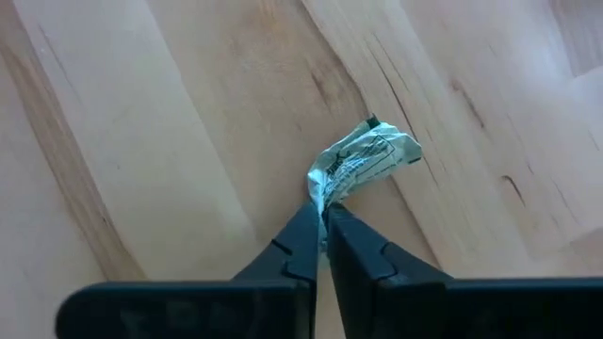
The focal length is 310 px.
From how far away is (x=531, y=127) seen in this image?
0.111 meters

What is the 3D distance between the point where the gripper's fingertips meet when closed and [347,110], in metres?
0.039

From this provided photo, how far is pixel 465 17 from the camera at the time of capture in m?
0.113

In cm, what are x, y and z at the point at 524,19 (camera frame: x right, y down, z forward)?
(8.4, -5.6, 11.4)

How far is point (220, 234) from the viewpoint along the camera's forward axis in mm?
105

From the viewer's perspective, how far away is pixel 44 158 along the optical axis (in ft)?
0.344

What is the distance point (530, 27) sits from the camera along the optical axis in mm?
114

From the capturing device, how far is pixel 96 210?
0.105 metres

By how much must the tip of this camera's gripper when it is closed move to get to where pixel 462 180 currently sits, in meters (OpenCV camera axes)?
(0.048, -0.014, 0.000)

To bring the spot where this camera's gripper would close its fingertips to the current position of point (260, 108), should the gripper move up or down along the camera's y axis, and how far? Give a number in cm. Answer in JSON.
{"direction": "up", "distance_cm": 3.9}

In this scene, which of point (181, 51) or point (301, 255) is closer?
point (301, 255)

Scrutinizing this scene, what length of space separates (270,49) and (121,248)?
86 millimetres

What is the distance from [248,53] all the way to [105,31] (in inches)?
2.03

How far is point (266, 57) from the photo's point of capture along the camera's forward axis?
0.359 ft

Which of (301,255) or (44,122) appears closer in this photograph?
(301,255)

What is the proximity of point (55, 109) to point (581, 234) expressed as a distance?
0.192 m

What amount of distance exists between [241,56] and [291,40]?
1.9 centimetres

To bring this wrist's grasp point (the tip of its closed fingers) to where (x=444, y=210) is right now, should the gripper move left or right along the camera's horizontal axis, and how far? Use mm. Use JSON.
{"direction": "right", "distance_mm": 41}

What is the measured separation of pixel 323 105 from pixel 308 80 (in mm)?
11

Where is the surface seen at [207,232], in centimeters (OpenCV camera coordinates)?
(-3.1, 2.2, 10.5)

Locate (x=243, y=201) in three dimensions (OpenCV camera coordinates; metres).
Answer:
(-0.019, 0.012, 0.106)

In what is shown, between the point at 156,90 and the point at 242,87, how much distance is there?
0.099ft

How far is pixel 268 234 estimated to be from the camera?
106 millimetres

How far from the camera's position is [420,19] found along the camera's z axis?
0.368 feet

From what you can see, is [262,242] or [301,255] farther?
[262,242]
